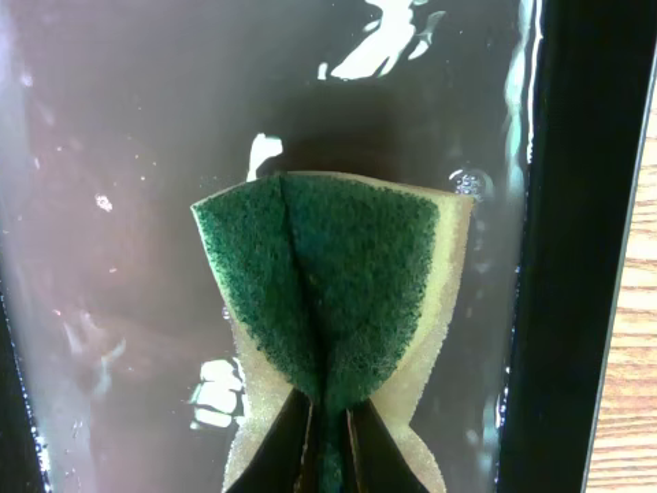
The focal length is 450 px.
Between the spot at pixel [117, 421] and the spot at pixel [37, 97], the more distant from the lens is the spot at pixel [117, 421].
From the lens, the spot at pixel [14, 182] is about 13.8 centimeters away.
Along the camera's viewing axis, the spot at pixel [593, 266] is 11.2 centimeters out.
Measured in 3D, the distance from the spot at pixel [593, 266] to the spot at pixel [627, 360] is 6.9 centimeters.
